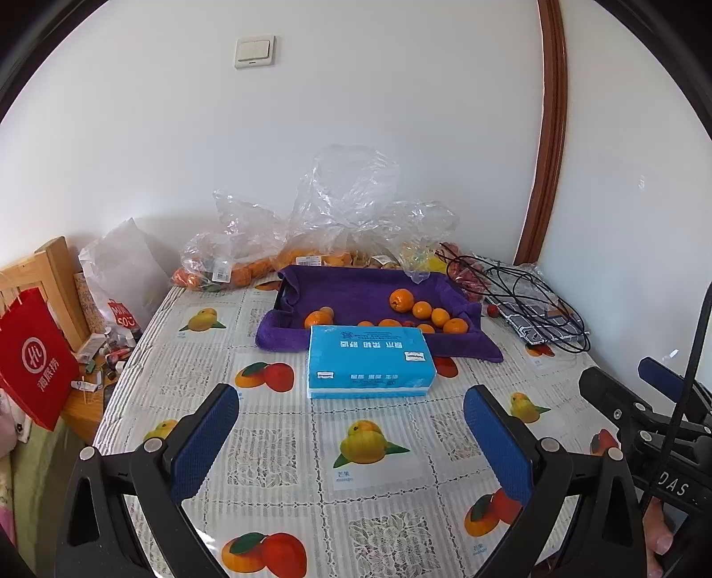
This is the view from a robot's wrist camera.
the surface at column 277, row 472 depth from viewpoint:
24 centimeters
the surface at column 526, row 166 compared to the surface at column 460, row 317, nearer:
The surface at column 460, row 317
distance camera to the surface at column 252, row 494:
22 centimeters
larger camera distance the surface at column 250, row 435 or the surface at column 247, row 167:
The surface at column 247, row 167
